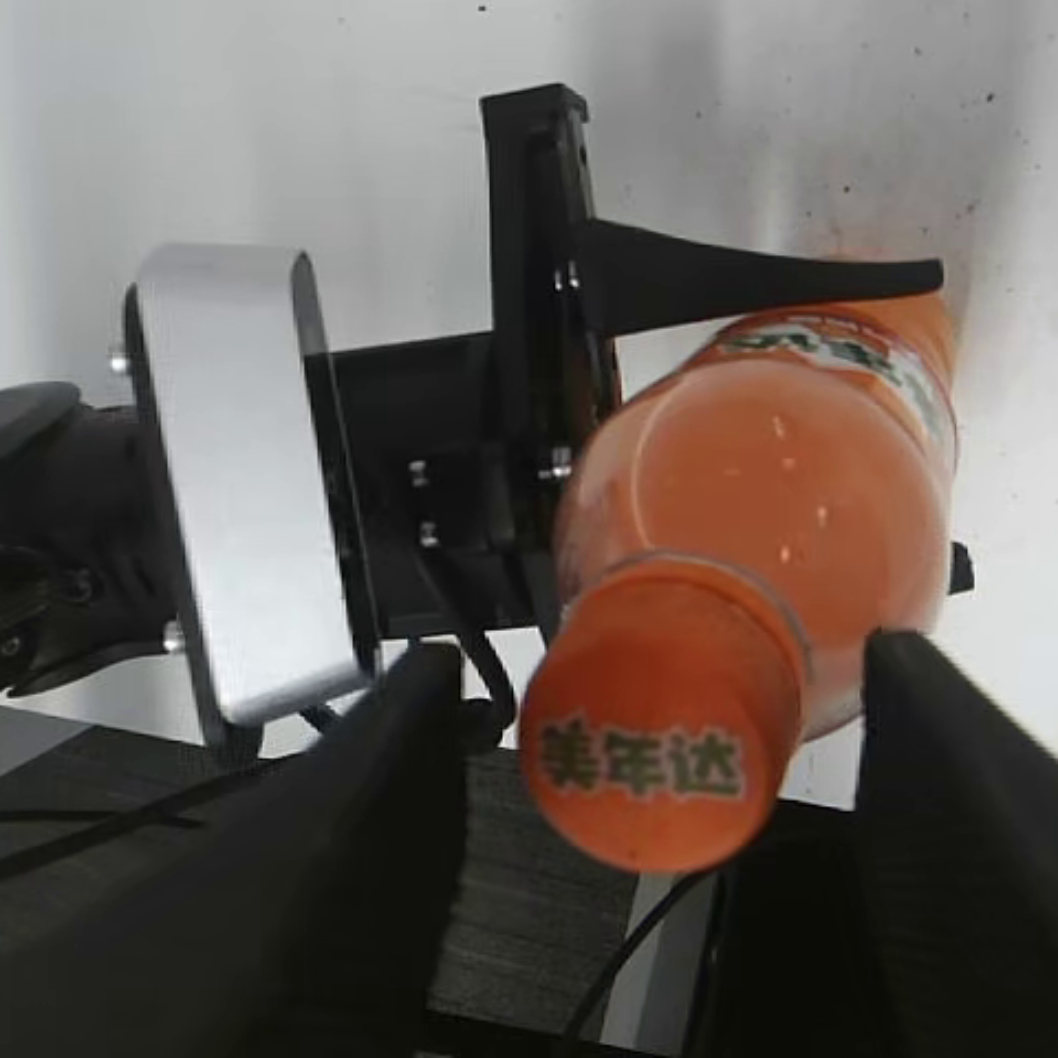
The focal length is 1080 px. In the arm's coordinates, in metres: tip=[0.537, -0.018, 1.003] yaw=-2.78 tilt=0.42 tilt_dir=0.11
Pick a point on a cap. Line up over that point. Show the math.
Cap: at (660, 761)
Spot straight below the gripper: (665, 715)
Gap right in the picture ~ 0.004 m
Gap up in the picture ~ 0.003 m
Picture right, in the arm's axes = (cos(yaw), sin(yaw)) = (cos(-2.78), sin(-2.78)) = (-0.935, -0.354)
Picture up, in the arm's axes = (-sin(yaw), cos(yaw)) = (0.354, -0.935)
Move = gap right * picture right + gap up * picture up = 0.004 * (-0.935, -0.354) + 0.003 * (0.354, -0.935) = (-0.003, -0.004) m
Goal = tip + move = (0.537, -0.018) + (-0.003, -0.004) = (0.534, -0.022) m
Length of the move = sqrt((-0.003)**2 + (-0.004)**2) = 0.005 m
Lined up already (within 0.02 m)? 0.005 < 0.02, so yes
